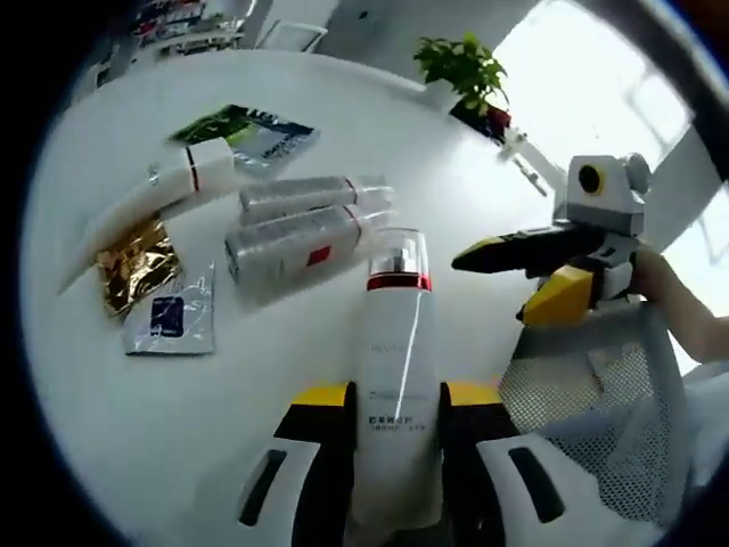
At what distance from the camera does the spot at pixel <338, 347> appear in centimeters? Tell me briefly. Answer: Roughly 13.4 cm.
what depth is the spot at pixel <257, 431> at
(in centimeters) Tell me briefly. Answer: 8.8 cm from the camera.
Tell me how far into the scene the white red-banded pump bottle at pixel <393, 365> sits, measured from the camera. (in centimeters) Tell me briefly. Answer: Approximately 9.6 cm.
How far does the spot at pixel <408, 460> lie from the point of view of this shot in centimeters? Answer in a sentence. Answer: I'd estimate 7.7 cm.
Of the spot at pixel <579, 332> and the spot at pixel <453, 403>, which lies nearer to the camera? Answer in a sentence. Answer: The spot at pixel <453, 403> is nearer the lens.
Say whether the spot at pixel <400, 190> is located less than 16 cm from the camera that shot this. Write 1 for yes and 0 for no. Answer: 0
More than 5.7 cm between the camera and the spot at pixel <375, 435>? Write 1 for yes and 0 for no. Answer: 1
